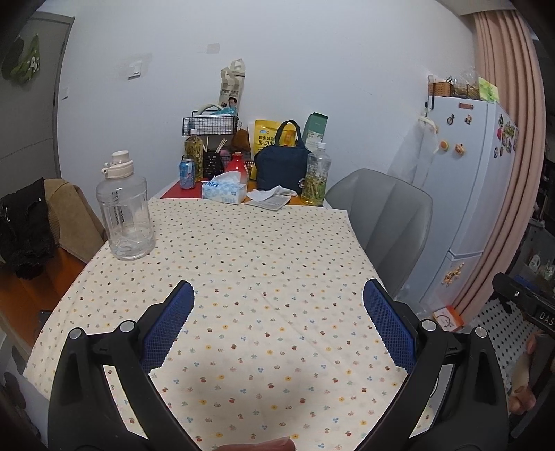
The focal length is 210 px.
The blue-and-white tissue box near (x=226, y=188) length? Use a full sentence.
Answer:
The overall length of the blue-and-white tissue box near (x=226, y=188) works out to 15.4 centimeters.
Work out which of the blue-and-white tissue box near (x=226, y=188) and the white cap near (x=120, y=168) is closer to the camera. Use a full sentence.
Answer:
In the comparison between the blue-and-white tissue box near (x=226, y=188) and the white cap near (x=120, y=168), the closer to the camera is the white cap.
